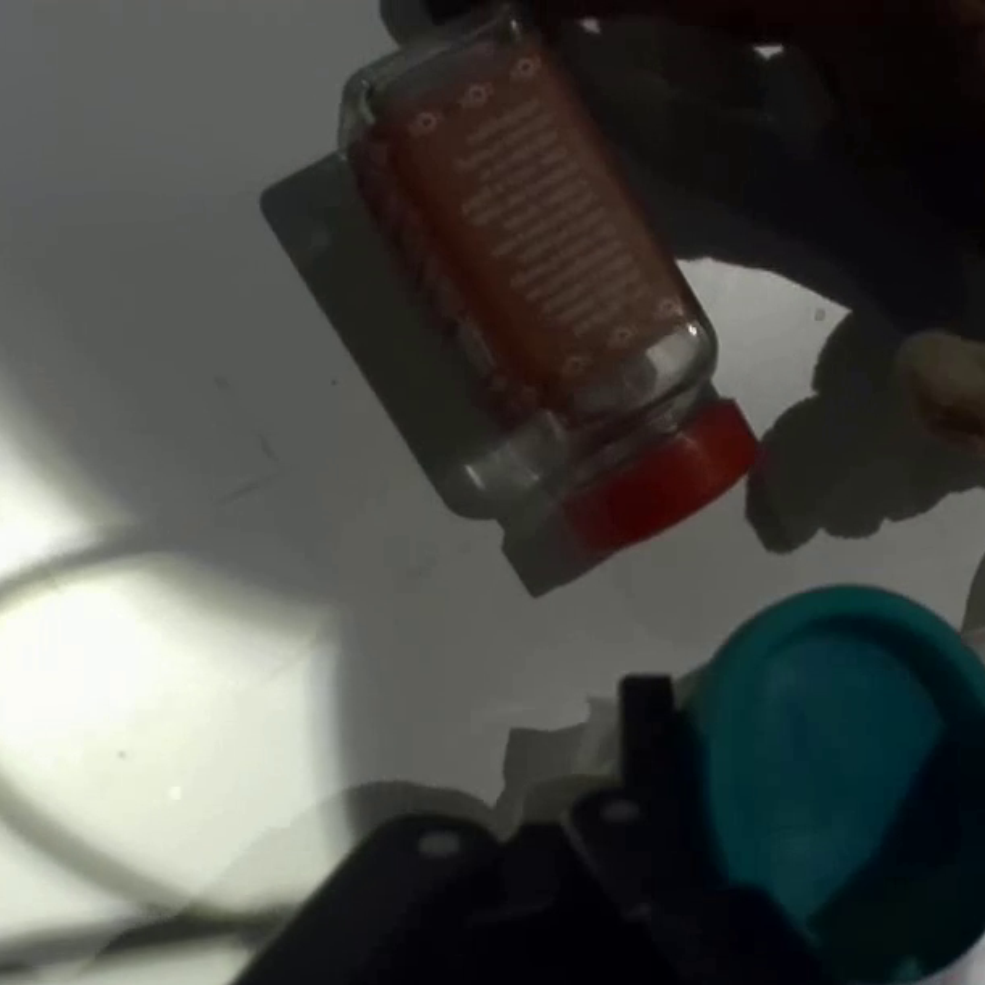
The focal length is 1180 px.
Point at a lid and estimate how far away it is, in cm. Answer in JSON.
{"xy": [852, 773], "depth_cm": 15.9}
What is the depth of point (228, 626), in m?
0.265
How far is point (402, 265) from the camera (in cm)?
27.0
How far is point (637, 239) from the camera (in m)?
0.242
